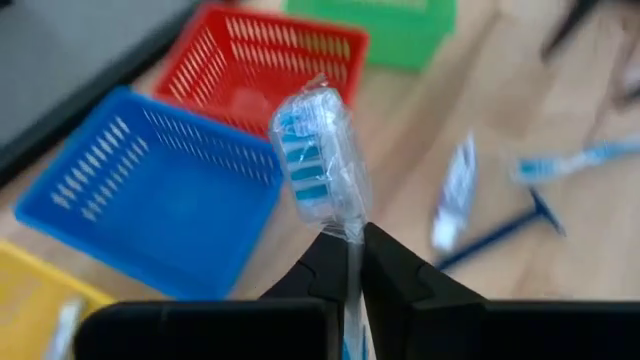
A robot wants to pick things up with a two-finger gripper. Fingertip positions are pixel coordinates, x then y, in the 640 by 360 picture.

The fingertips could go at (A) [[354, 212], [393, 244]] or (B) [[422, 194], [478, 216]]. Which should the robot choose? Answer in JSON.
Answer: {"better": "B", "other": "misses"}

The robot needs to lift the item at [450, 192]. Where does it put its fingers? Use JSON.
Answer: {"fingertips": [[425, 187], [479, 205]]}

